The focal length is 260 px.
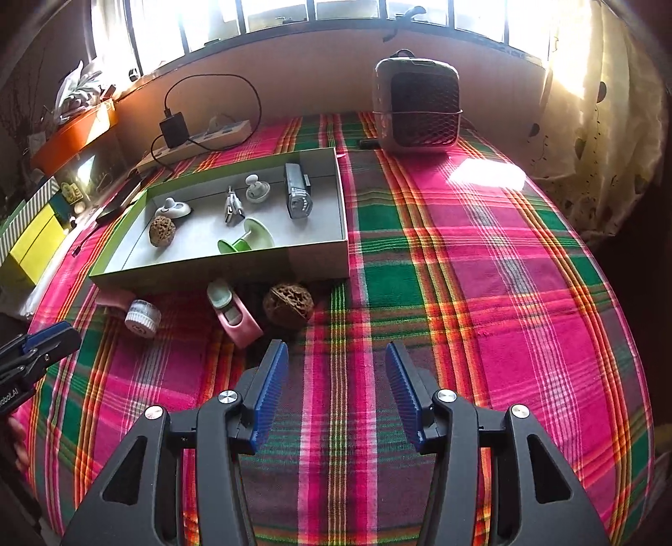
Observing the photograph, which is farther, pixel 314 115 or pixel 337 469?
pixel 314 115

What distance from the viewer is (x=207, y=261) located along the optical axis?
0.513 feet

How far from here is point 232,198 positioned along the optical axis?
230 mm

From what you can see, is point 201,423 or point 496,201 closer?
point 201,423

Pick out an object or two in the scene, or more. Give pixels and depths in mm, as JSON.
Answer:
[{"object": "walnut", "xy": [289, 305], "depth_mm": 144}]

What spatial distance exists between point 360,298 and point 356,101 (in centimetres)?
47.1

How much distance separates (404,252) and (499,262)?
81mm

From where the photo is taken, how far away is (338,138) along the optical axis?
1.171 ft

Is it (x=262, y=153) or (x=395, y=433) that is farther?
(x=262, y=153)

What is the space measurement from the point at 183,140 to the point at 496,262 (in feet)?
1.804

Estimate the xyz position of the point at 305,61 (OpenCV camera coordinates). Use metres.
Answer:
(-0.057, -0.434, 0.369)

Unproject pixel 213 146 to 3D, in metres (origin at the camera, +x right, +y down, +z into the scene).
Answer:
(-0.218, -0.244, 0.385)

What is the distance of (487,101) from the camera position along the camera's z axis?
0.398 meters

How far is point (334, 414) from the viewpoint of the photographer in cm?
12.5

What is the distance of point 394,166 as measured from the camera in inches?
11.06

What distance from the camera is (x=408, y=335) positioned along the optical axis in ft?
0.490

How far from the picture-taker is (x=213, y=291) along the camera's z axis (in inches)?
6.07

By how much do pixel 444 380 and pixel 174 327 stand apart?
18.7cm
